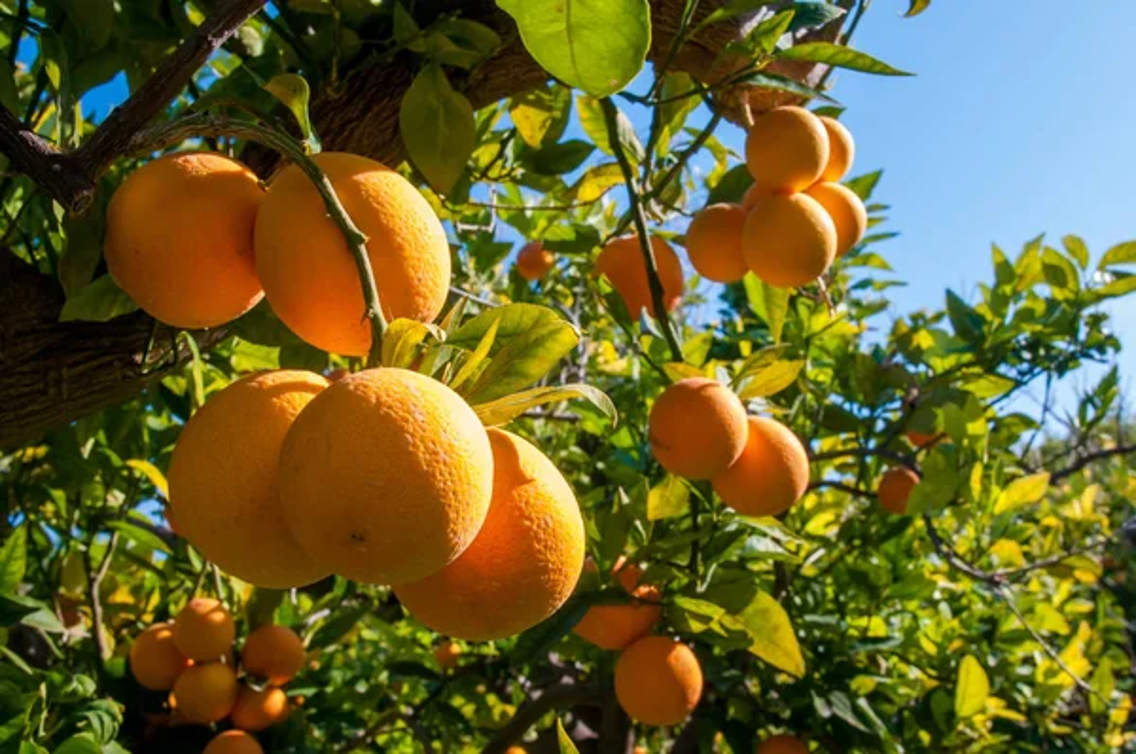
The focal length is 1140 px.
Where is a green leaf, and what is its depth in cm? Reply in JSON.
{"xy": [542, 398], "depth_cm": 47.2}
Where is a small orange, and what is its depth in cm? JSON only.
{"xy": [765, 470], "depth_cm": 84.4}
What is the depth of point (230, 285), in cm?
49.9
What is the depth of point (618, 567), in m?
0.963
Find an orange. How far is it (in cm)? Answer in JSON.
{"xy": [387, 476], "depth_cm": 39.3}
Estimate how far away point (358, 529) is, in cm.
39.1
